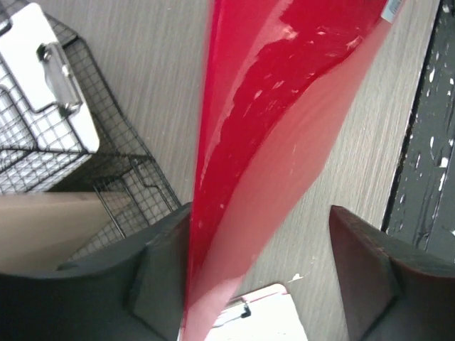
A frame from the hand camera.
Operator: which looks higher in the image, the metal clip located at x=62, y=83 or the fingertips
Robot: the metal clip located at x=62, y=83
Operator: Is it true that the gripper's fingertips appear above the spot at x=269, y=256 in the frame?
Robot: yes
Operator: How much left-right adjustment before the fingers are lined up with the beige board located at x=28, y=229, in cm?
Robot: left 24.9
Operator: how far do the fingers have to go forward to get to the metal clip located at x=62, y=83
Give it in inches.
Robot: 8.8
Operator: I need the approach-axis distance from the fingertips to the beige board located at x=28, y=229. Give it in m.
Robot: 0.078
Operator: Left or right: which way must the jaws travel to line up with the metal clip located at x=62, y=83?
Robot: left
